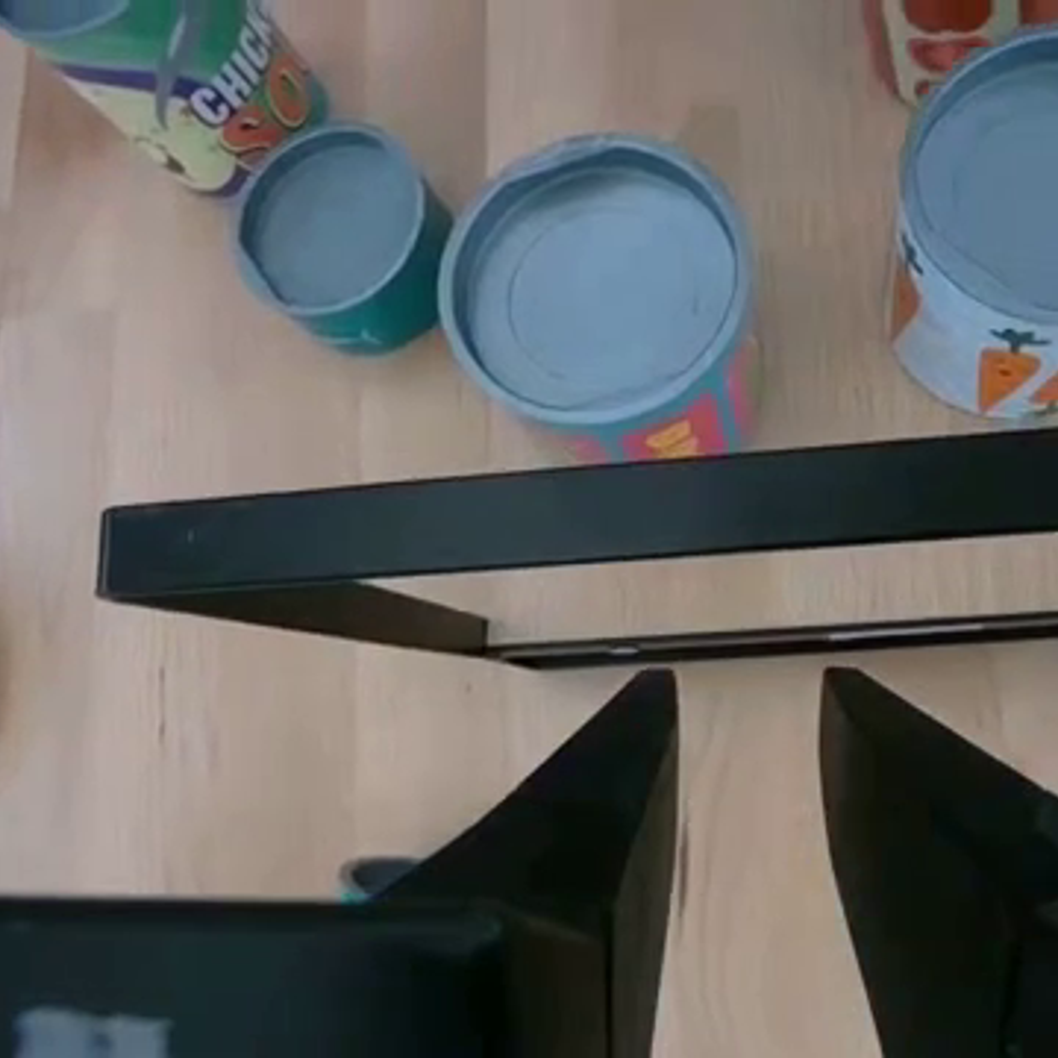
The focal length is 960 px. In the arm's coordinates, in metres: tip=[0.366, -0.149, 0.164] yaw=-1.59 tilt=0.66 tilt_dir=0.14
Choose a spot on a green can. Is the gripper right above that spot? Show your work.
Green can: pixel (192, 72)
Spot straight below the gripper: (764, 778)
Error right in the image ≈ -0.161 m
Error up in the image ≈ 0.202 m
Image right, in the arm's axes = (cos(yaw), sin(yaw)) = (cos(-1.59), sin(-1.59)) = (-0.019, -1.000)
Image up, in the arm's axes = (-sin(yaw), cos(yaw)) = (1.000, -0.019)
Move = error right × image right + error up × image up = -0.161 × (-0.019, -1.000) + 0.202 × (1.000, -0.019) = (0.205, 0.157) m
New position = tip + move = (0.366, -0.149) + (0.205, 0.157) = (0.571, 0.008) m
Distance to move = √(0.205² + 0.157²) = 0.258 m
Lined up (within 0.02 m)? 0.258 ≥ 0.02, so no
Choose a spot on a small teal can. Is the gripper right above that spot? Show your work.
Small teal can: pixel (342, 218)
Spot straight below the gripper: (764, 778)
Error right in the image ≈ -0.124 m
Error up in the image ≈ 0.169 m
Image right, in the arm's axes = (cos(yaw), sin(yaw)) = (cos(-1.59), sin(-1.59)) = (-0.019, -1.000)
Image up, in the arm's axes = (-sin(yaw), cos(yaw)) = (1.000, -0.019)
Move = error right × image right + error up × image up = -0.124 × (-0.019, -1.000) + 0.169 × (1.000, -0.019) = (0.171, 0.121) m
New position = tip + move = (0.366, -0.149) + (0.171, 0.121) = (0.537, -0.028) m
Distance to move = √(0.171² + 0.121²) = 0.209 m
Lined up (within 0.02 m)? 0.209 ≥ 0.02, so no
